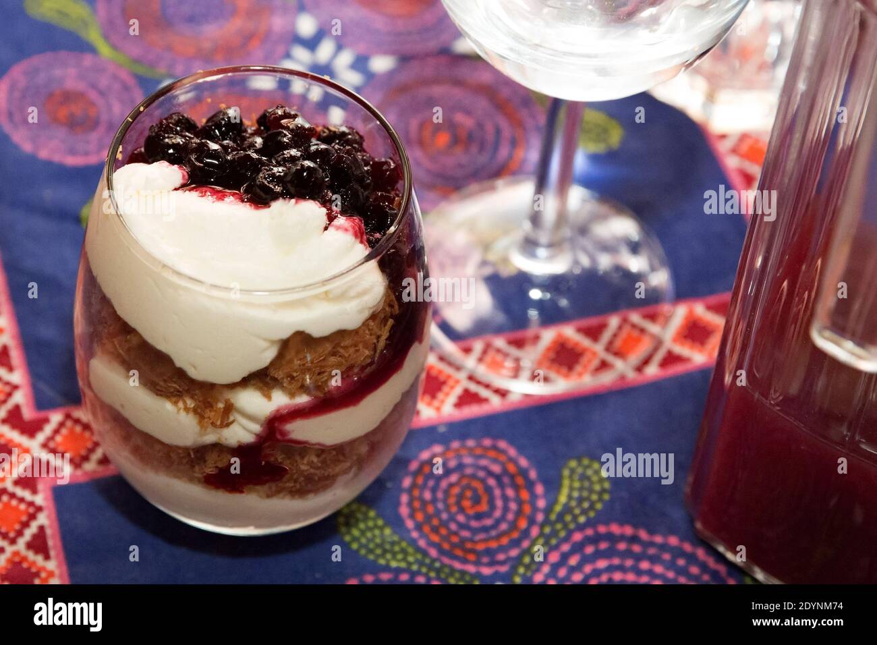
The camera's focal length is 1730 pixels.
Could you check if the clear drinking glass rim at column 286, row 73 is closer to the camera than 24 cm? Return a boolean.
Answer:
False
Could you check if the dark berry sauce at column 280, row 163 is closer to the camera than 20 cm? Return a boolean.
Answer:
False
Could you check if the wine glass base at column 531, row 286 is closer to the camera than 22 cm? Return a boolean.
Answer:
False
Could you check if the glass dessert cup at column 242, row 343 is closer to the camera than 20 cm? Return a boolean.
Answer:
False
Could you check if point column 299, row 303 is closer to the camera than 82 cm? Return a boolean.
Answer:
True
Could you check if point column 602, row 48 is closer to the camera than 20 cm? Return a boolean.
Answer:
False
